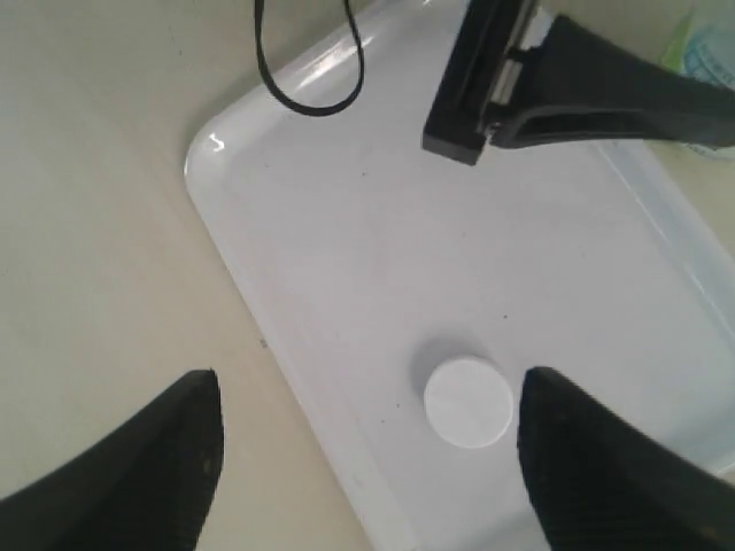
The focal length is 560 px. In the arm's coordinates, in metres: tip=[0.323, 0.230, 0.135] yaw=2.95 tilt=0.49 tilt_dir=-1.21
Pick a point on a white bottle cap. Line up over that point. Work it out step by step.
White bottle cap: at (470, 402)
Where the gripper would land: (452, 340)
Gap right in the image ~ 0.009 m
Gap up in the image ~ -0.028 m
Image right, in the arm's axes = (cos(yaw), sin(yaw)) = (cos(2.95), sin(2.95)) = (-0.982, 0.190)
Image up, in the arm's axes = (-sin(yaw), cos(yaw)) = (-0.190, -0.982)
Move = gap right * image right + gap up * image up = 0.009 * (-0.982, 0.190) + (-0.028) * (-0.190, -0.982) = (-0.004, 0.029) m
Target = tip + move = (0.323, 0.230) + (-0.004, 0.029) = (0.319, 0.259) m
Length of the move = sqrt((-0.004)**2 + 0.029**2) = 0.029 m
Lined up already (within 0.02 m)? 0.029 >= 0.02, so no
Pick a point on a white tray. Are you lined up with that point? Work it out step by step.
White tray: at (346, 230)
Where the gripper would land: (452, 340)
Gap right in the image ~ -0.057 m
Gap up in the image ~ 0.056 m
Image right, in the arm's axes = (cos(yaw), sin(yaw)) = (cos(2.95), sin(2.95)) = (-0.982, 0.190)
Image up, in the arm's axes = (-sin(yaw), cos(yaw)) = (-0.190, -0.982)
Move = gap right * image right + gap up * image up = -0.057 * (-0.982, 0.190) + 0.056 * (-0.190, -0.982) = (0.045, -0.066) m
Target = tip + move = (0.323, 0.230) + (0.045, -0.066) = (0.368, 0.164) m
Length of the move = sqrt(0.045**2 + (-0.066)**2) = 0.080 m
Lined up (within 0.02 m)? 0.080 >= 0.02, so no
